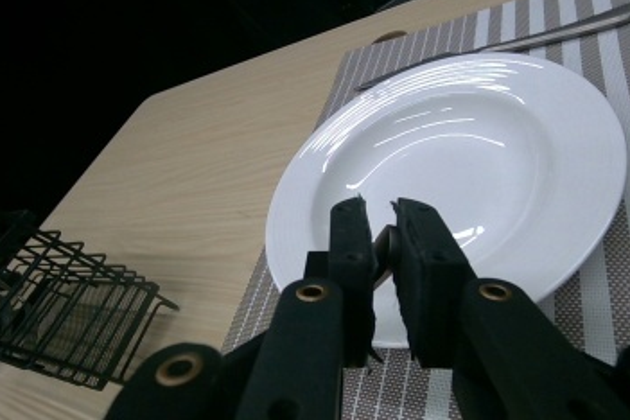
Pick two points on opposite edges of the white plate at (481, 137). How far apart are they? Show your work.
True span ≈ 21.1 cm
Edge pixels: (289, 164), (623, 183)
Span in the image = sqrt((623 - 289)^2 + (183 - 164)^2) = 335 px
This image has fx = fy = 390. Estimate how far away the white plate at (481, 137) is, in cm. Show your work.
Distance = focal length * true span / span in the image = 390 * 21.1 / 335 = 24.6 cm
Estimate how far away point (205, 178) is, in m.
0.437
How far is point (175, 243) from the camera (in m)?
0.387
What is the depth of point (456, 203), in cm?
24.5
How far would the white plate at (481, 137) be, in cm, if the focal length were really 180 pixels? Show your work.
Distance = focal length * true span / span in the image = 180 * 21.1 / 335 = 11.3 cm
